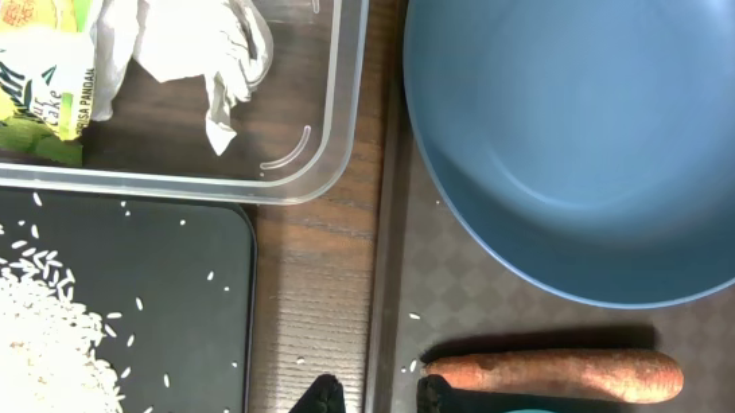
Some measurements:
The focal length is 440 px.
<question>If the robot picked up the dark blue bowl near (x=607, y=109), would it need to carry it left or right to reach the black tray near (x=137, y=256)?</question>
<answer>left</answer>
<question>When the dark blue bowl near (x=607, y=109) is moved to the carrot, is the motion up or down in the image?</question>
<answer>down</answer>
<question>Assuming the carrot stays put, should the black tray near (x=137, y=256) be carried down or up in the picture to reach it?</question>
<answer>down</answer>
<question>Along the horizontal axis of the image, is the carrot left or right of the black tray near (x=137, y=256)?</question>
<answer>right</answer>
